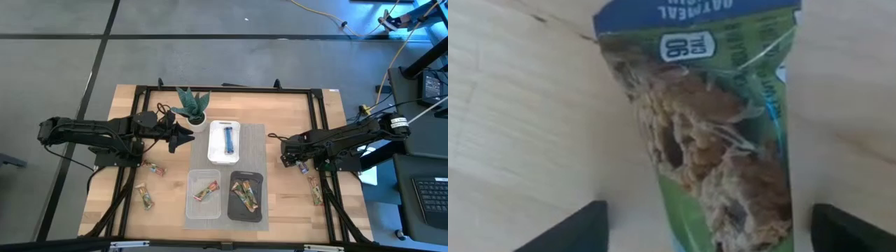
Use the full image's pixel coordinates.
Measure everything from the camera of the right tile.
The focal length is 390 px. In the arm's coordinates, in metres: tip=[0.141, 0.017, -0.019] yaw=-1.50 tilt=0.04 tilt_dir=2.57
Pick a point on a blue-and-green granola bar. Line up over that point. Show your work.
Blue-and-green granola bar: pixel (722, 200)
Spot straight below the gripper: (715, 221)
Offset right in the picture: about -0.001 m
Offset up in the picture: about 0.018 m
Picture right, in the arm's axes = (cos(yaw), sin(yaw)) = (cos(-1.50), sin(-1.50)) = (0.071, -0.997)
Picture up, in the arm's axes = (-sin(yaw), cos(yaw)) = (0.997, 0.071)
Move = offset right * picture right + offset up * picture up = -0.001 * (0.071, -0.997) + 0.018 * (0.997, 0.071) = (0.018, 0.002) m
New position = tip + move = (0.141, 0.017) + (0.018, 0.002) = (0.159, 0.019) m
Length of the move = sqrt(0.018^2 + 0.002^2) = 0.018 m
Already lined up (within 0.02 m)? 0.018 < 0.02, so yes
